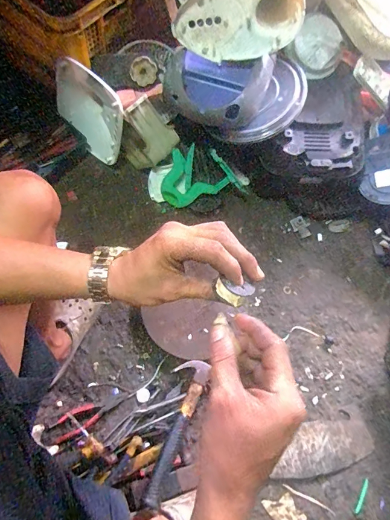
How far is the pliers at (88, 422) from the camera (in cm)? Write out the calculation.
Opposite edges: (44, 439), (134, 392)
True span across the view ≈ 22.5 cm
Span in the image = √((134 − 44)² + (439 − 392)²) = 102 px
Focal length ≈ 350 px
Distance from the camera = focal length × true span / span in the image = 350 × 22.5 / 102 = 77.2 cm
